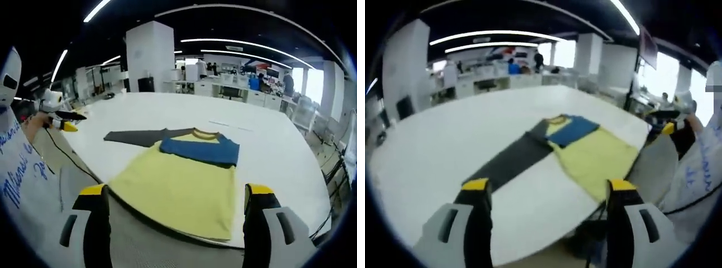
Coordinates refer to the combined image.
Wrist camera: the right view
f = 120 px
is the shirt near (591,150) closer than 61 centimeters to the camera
Yes.
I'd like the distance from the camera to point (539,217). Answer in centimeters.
21.4 centimeters.
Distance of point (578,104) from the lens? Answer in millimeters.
880 millimeters.
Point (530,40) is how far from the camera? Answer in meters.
5.379 meters.
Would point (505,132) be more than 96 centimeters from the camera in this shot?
No.
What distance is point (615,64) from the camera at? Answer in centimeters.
394.0 centimeters.
